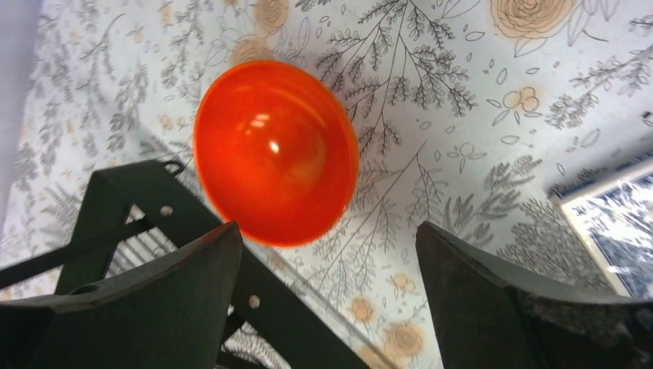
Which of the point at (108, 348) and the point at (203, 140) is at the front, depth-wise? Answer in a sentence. Between the point at (108, 348) and the point at (203, 140), the lens is nearest to the point at (108, 348).
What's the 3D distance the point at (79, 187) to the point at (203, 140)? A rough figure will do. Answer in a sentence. In the real scene, the point at (79, 187) and the point at (203, 140) are separated by 26cm, point to point.
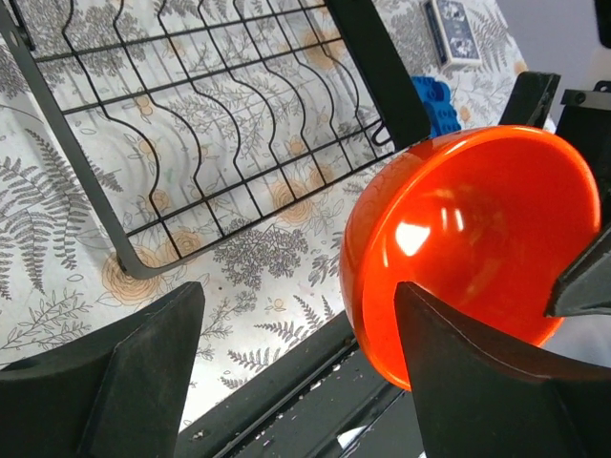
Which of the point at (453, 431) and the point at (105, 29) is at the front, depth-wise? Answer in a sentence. Between the point at (453, 431) and the point at (105, 29), the lens is nearest to the point at (453, 431).
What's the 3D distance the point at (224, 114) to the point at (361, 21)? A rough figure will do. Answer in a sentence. In the real scene, the point at (224, 114) and the point at (361, 21) are separated by 16cm, point to point.
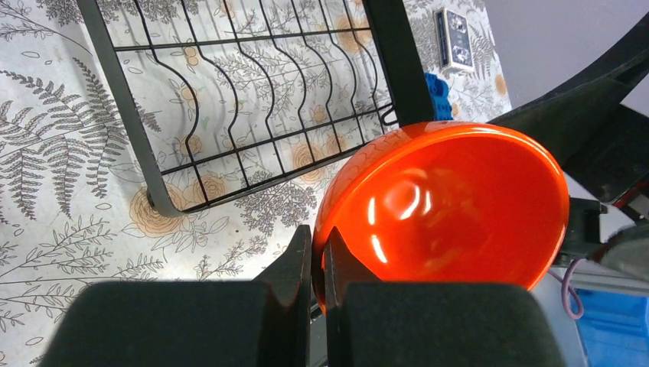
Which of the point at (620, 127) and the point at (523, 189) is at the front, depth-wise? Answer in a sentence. Between the point at (620, 127) and the point at (523, 189), the lens is nearest to the point at (523, 189).
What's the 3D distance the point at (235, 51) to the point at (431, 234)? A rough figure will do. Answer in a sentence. In the real scene, the point at (235, 51) and the point at (431, 234) are separated by 24cm, point to point.
